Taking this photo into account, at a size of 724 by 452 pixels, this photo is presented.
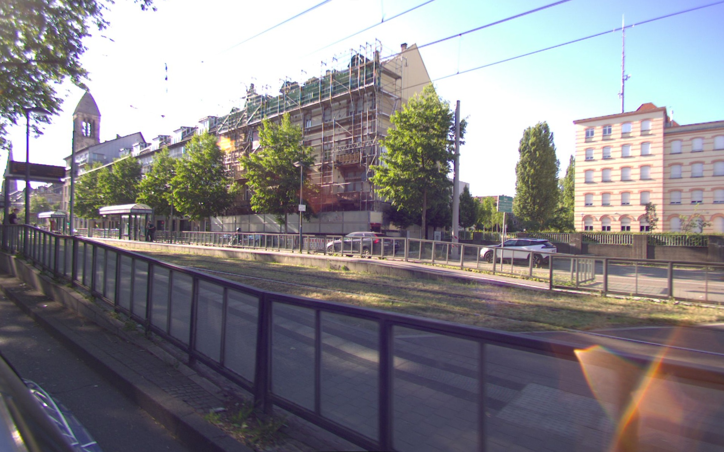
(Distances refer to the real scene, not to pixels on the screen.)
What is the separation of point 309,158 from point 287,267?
2154cm

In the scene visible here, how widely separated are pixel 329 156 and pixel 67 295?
36.0 meters

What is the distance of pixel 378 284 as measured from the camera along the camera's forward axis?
1042 centimetres

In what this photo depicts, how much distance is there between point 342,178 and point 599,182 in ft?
170

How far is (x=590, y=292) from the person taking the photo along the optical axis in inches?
384

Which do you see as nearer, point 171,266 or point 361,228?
point 171,266

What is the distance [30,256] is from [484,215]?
147 feet

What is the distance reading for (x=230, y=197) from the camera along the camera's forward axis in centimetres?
4742

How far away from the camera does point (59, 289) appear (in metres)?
7.01

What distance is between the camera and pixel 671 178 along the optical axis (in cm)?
5975

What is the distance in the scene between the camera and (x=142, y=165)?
66.1 meters

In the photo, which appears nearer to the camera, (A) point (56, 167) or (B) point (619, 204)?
(A) point (56, 167)

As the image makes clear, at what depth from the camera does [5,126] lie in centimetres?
3598

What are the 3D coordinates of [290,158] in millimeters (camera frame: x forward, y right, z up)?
(35619, -6216, 6103)

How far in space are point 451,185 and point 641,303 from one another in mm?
18055

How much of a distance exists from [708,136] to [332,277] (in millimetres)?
72038

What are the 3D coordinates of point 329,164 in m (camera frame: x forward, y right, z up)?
(38.18, -2.69, 5.95)

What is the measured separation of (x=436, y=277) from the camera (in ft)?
38.3

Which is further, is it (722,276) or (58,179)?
(722,276)

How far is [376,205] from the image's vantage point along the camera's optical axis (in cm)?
3535

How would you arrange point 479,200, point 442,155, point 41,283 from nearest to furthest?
point 41,283
point 442,155
point 479,200

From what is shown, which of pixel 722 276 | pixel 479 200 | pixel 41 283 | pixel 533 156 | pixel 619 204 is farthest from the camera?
pixel 533 156

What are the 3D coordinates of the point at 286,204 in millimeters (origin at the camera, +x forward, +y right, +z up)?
(36402, -6750, 1919)
